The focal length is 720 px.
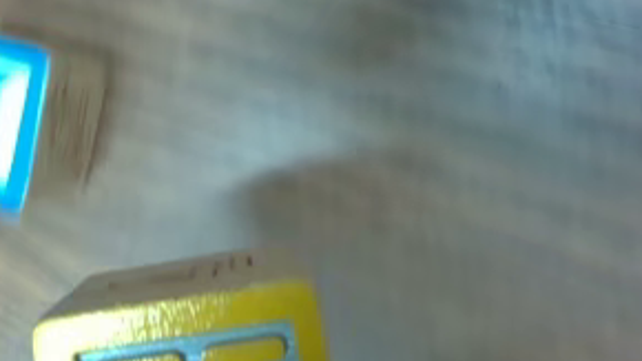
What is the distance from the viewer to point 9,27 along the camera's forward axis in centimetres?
15.7

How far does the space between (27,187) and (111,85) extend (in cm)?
3.6

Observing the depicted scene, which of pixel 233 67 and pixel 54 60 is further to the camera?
pixel 233 67

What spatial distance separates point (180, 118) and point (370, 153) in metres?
0.042

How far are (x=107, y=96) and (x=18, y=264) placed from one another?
1.85 inches

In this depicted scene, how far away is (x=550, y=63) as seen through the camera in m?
0.149

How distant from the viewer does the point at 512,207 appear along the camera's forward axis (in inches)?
6.01

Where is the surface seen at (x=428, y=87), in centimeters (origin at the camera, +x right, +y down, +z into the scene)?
(2.1, -1.9, 15.1)

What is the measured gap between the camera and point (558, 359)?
156mm

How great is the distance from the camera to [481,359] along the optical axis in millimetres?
157

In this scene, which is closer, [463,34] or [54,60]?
[54,60]

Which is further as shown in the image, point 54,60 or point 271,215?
point 271,215

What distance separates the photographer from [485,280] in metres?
0.155

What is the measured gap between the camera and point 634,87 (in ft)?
0.486

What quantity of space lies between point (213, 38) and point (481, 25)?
0.178 feet

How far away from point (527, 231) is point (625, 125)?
0.089 ft

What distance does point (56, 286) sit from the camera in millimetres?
164

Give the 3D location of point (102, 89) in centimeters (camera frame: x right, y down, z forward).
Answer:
(-4.9, -2.0, 15.6)

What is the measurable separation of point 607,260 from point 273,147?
0.232ft

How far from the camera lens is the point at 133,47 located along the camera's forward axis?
15.5cm

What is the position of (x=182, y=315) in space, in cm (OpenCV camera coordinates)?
(-1.5, 1.4, 7.3)
